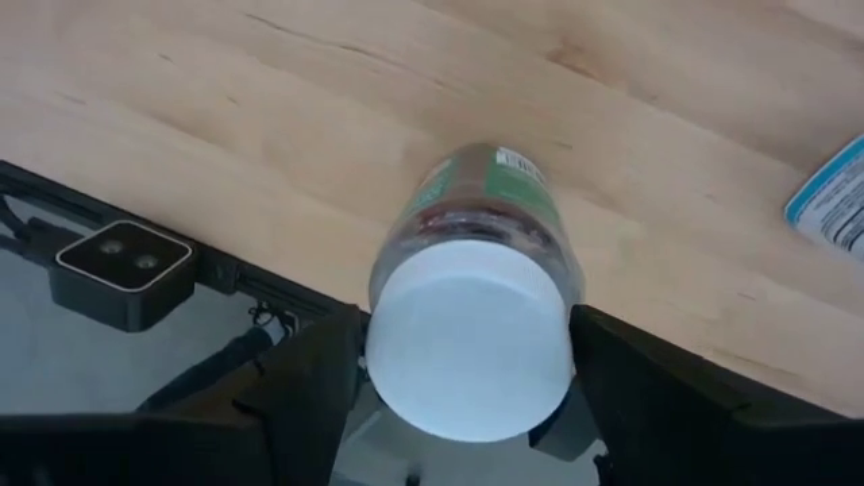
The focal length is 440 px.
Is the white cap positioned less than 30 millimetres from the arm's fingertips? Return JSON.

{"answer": true}

